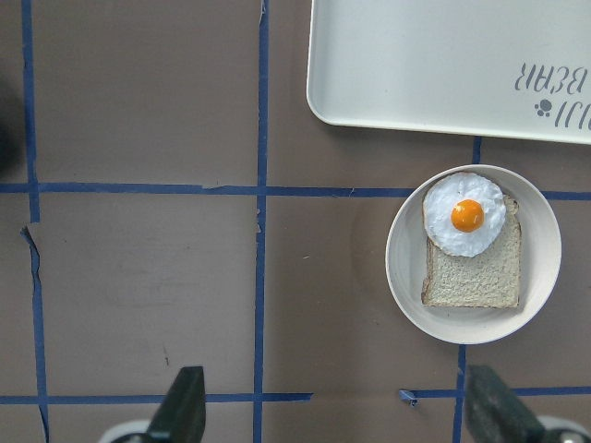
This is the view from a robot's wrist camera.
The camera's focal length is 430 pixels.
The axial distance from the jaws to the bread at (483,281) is 31.5 cm.
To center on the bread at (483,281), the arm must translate right.
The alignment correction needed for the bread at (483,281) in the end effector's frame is 19.1 cm right and 4.3 cm down.
